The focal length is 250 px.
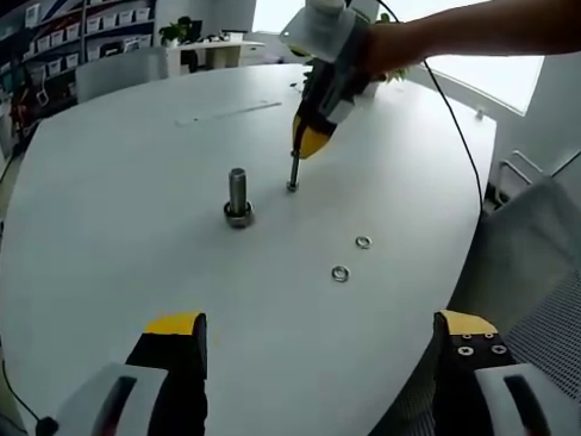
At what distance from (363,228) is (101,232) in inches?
13.28

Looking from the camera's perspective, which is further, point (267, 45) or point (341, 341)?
point (267, 45)

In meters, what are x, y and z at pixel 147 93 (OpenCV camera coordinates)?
(-0.517, -0.426, 0.703)

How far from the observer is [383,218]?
1.078 feet

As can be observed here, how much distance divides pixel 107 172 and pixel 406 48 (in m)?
0.470

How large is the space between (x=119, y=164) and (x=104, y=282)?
0.247 meters

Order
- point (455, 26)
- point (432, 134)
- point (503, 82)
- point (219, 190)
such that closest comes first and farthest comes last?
point (455, 26)
point (219, 190)
point (432, 134)
point (503, 82)

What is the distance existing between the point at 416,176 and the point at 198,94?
66.4 centimetres

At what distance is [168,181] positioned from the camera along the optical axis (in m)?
0.341

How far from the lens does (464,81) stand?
1.719m

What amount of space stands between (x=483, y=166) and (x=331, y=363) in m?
0.686

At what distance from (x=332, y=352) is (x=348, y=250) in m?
0.121

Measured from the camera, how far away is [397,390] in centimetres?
16.3

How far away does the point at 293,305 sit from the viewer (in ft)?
0.733

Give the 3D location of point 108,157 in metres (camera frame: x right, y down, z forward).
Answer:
(-0.349, -0.108, 0.377)

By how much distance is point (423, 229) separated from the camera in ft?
1.051

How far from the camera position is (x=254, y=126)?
513 mm

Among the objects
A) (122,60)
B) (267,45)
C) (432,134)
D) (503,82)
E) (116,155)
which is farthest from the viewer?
(267,45)

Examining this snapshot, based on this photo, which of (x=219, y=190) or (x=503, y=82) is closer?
(x=219, y=190)

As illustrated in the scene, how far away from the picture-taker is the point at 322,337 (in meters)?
0.201

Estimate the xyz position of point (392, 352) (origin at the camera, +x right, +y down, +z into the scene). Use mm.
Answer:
(89, 123, 191)

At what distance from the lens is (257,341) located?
193mm

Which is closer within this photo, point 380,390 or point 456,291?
point 380,390
